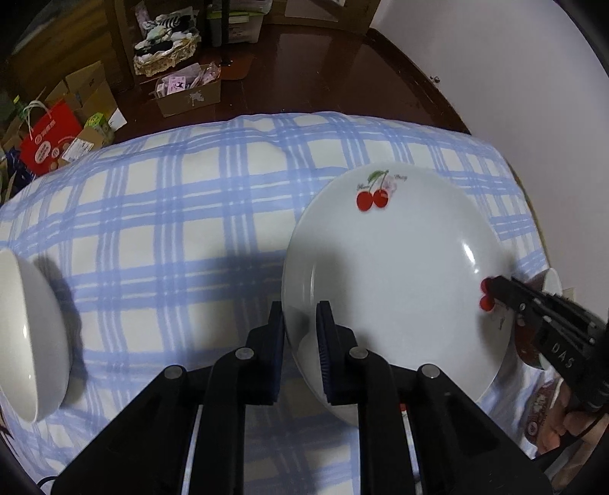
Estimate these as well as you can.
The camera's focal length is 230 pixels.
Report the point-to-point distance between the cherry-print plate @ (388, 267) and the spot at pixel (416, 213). 5.3 cm
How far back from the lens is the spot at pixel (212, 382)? 6.1 cm
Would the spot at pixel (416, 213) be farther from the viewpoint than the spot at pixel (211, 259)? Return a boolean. true
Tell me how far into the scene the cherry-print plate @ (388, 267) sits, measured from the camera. 16.2 cm
